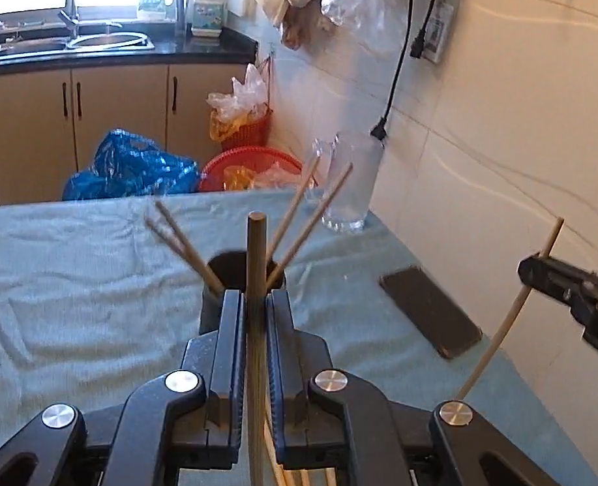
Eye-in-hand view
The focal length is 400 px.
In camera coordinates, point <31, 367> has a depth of 34 cm.
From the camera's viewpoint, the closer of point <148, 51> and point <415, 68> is point <415, 68>.
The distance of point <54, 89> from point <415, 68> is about 121 cm.
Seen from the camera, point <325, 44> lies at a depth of 100 cm.
